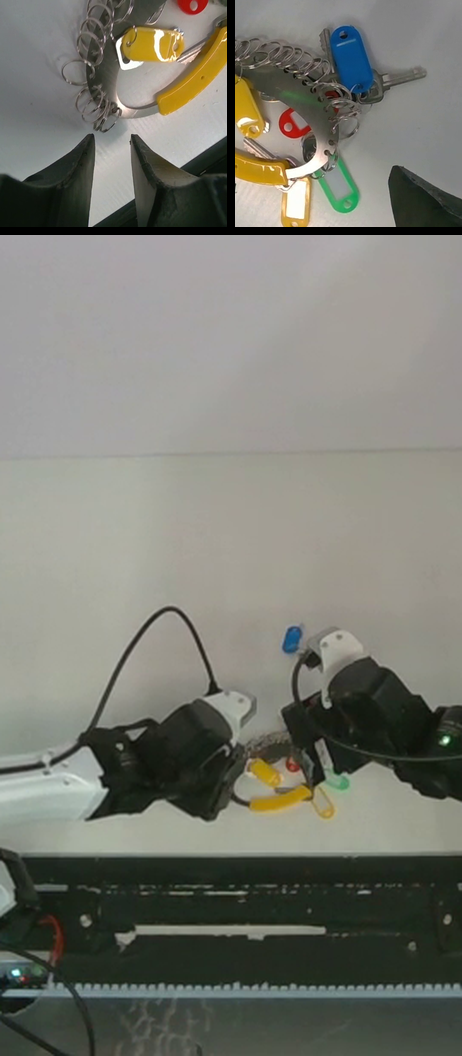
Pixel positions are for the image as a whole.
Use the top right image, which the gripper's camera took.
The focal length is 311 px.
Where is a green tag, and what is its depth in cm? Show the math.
Pixel: (339, 190)
Edges: (331, 171), (351, 211)
Size in pixels = √((351 - 331)² + (211 - 171)²) = 45 px
Real size ≈ 3.4 cm
Distance = focal length × real size / size in pixels = 311 × 3.4 / 45 = 23.5 cm
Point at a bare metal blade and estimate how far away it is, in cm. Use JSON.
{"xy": [403, 76], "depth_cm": 22.2}
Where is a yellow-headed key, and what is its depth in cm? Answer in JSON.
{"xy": [244, 108], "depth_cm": 22.5}
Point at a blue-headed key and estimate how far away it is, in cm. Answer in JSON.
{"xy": [351, 58], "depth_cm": 21.5}
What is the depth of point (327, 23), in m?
0.23
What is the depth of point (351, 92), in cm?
21.5
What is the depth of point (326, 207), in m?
0.24
